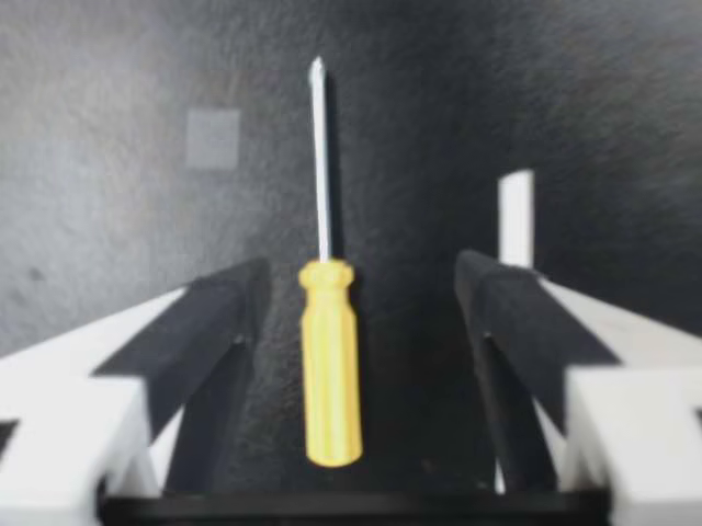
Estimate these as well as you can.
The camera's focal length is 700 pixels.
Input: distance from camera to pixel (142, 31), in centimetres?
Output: 24.7
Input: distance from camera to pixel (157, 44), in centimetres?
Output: 24.7
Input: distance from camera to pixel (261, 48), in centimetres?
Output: 24.5
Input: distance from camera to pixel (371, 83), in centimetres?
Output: 24.3
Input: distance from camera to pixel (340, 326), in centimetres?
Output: 23.1
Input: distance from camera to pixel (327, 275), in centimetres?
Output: 23.4
